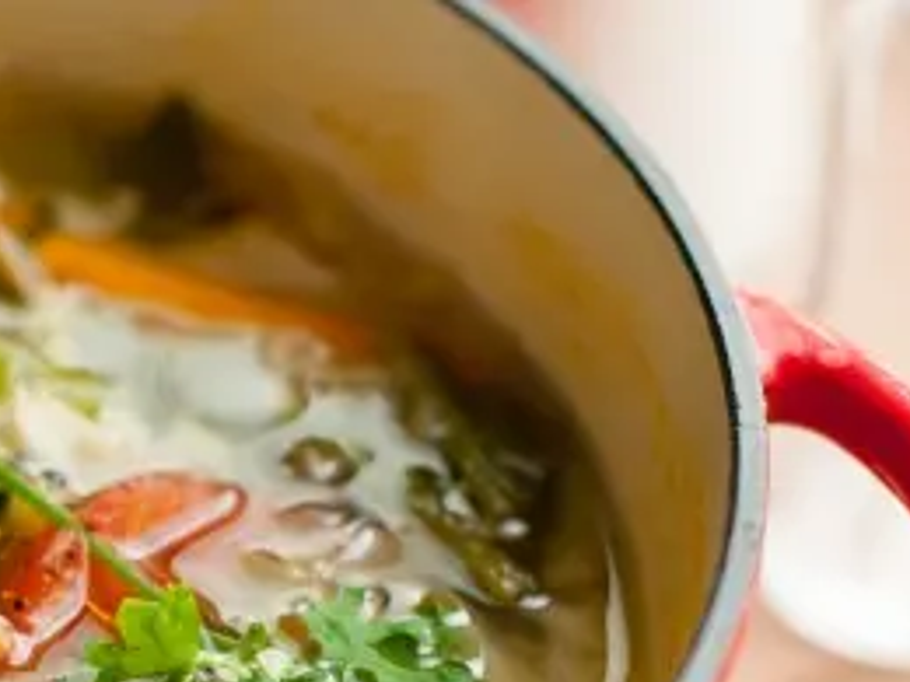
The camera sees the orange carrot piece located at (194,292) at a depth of 55.4 centimetres.
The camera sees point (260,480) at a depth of 52.4 centimetres.
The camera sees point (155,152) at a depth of 57.9 centimetres.
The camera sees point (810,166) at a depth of 61.9 centimetres.
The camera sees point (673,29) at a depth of 58.5 centimetres.
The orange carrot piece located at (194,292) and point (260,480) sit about 3.9 centimetres from each other.
